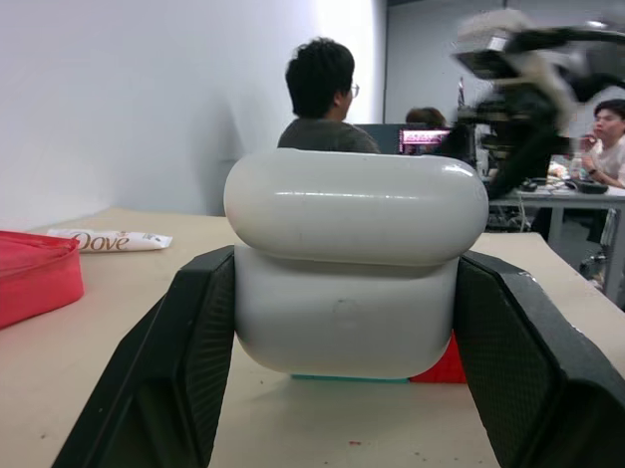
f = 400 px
Is it the spot at (x=555, y=122) or the white case seen at (x=345, y=253) that's closer to the camera?
white case seen at (x=345, y=253)
Camera distance of the spot at (x=84, y=415), in mm? Number only.
57
Is the spot at (x=462, y=113) or is the spot at (x=383, y=440) the farther one from the camera?
spot at (x=462, y=113)
Which is farther away in this picture, the spot at (x=223, y=325) or the spot at (x=28, y=327)?
spot at (x=28, y=327)
Find the distance between the spot at (x=343, y=214) and the camera. Give it in mm. Number only.
76
What distance is there between the spot at (x=343, y=214) and the white case seen at (x=345, y=253), in mm? Number only.
8
